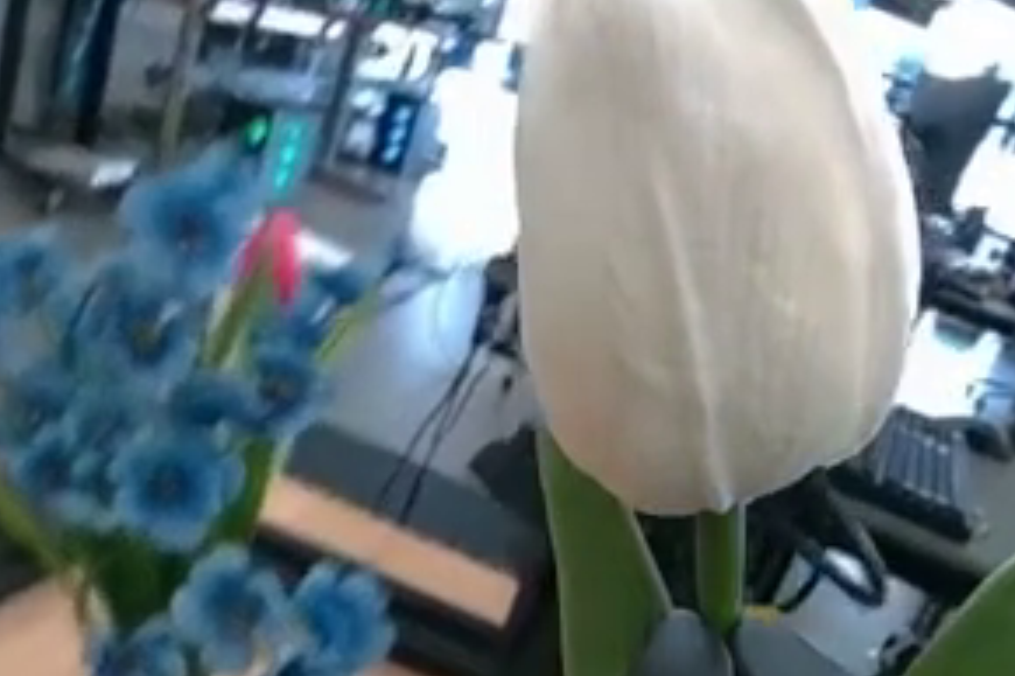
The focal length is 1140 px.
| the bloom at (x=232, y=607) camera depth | 31.5 cm. |
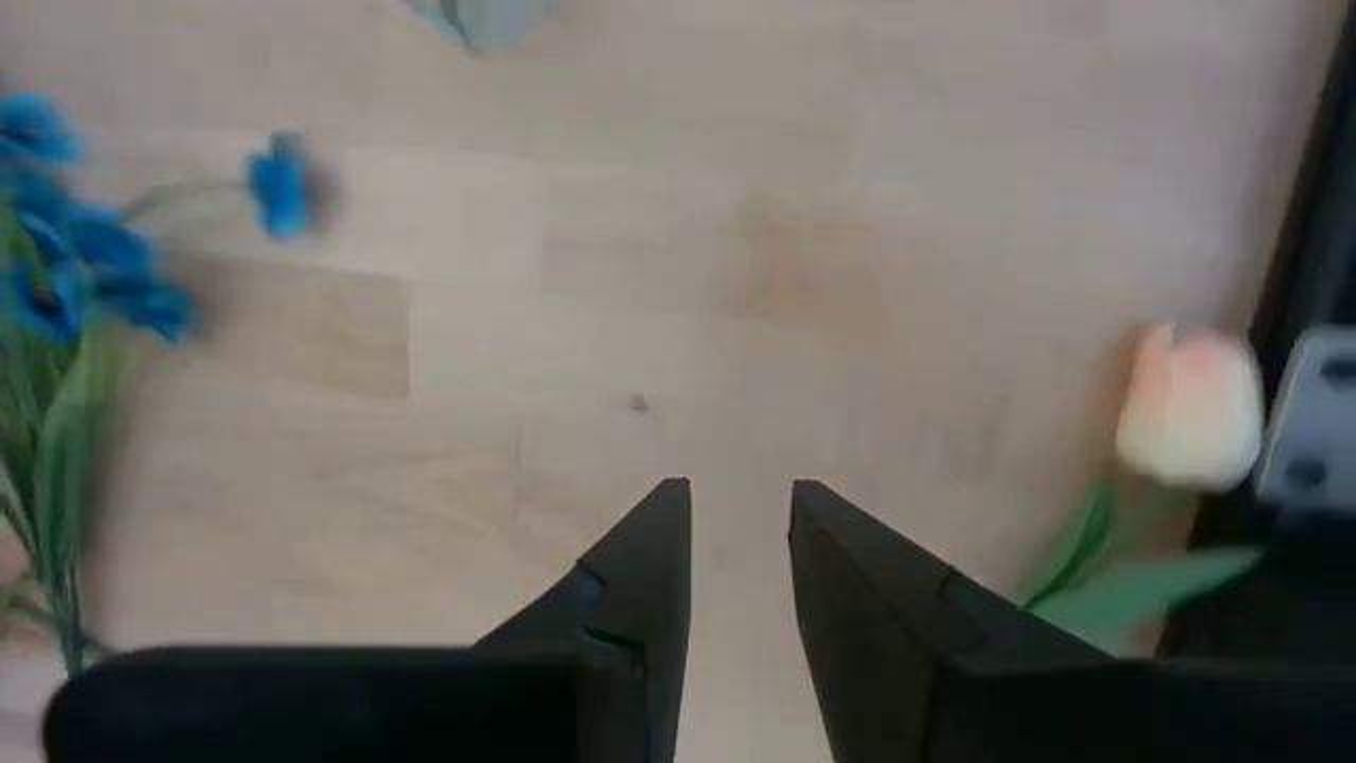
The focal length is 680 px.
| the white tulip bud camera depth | 21.0 cm. |
